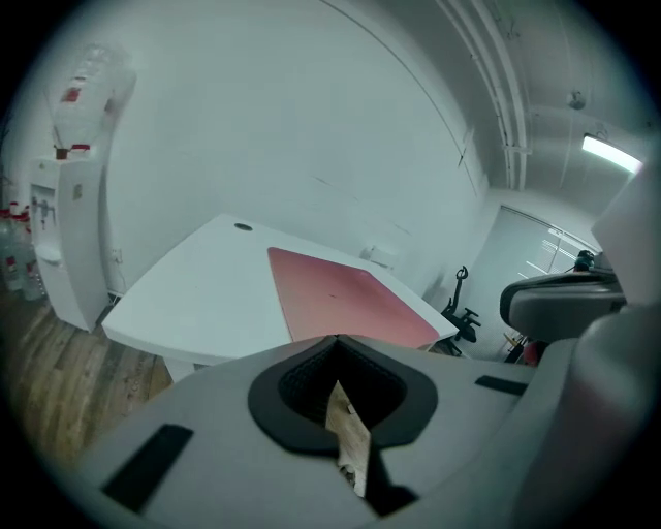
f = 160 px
### Is pixel (367, 248) farther from the camera than pixel (260, 168), or is it the other way around?
Pixel (367, 248).

### What's the range from the camera to pixel (339, 192)? Round it.
About 33 in.

### Find out if pixel (464, 311) is farther than 50 in from the camera
Yes.

### Camera-to-pixel (249, 244) range? Round it.
About 16 in.

